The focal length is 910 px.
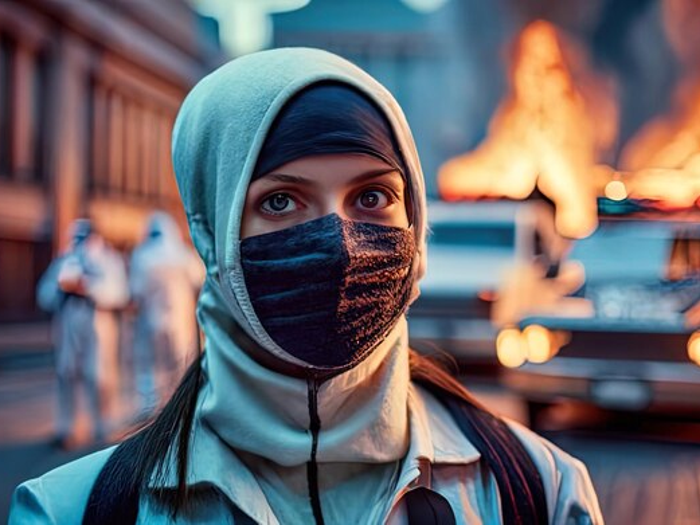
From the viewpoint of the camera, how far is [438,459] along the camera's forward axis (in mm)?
1369

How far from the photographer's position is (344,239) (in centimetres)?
134

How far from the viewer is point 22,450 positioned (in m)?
6.60

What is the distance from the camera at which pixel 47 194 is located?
1642 cm

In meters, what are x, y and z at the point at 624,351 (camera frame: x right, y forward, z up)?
(1.99, 6.56, -0.64)

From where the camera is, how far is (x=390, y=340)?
143cm

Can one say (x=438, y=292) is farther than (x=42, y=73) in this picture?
No

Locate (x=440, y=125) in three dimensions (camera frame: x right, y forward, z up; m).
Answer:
(2.65, 26.58, 4.03)

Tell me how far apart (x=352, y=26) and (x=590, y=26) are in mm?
9803

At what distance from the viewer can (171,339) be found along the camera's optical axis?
722 centimetres

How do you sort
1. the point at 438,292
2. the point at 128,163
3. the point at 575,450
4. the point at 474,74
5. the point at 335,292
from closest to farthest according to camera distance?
the point at 335,292 → the point at 575,450 → the point at 438,292 → the point at 128,163 → the point at 474,74

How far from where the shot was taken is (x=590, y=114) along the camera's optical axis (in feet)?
72.0

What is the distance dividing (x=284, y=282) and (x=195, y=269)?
6.74 meters

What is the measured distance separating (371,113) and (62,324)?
6031 millimetres

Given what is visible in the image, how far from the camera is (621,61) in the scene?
23002mm

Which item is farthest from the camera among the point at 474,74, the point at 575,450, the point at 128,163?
the point at 474,74

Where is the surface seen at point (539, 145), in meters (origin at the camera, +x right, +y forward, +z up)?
(4.36, 20.80, 2.69)

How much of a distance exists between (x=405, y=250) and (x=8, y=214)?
14857 millimetres

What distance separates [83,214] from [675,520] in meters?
14.3

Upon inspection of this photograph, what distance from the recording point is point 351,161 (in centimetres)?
133

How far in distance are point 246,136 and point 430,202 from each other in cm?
1066

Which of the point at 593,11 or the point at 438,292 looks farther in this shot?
the point at 593,11

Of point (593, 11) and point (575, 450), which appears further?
point (593, 11)
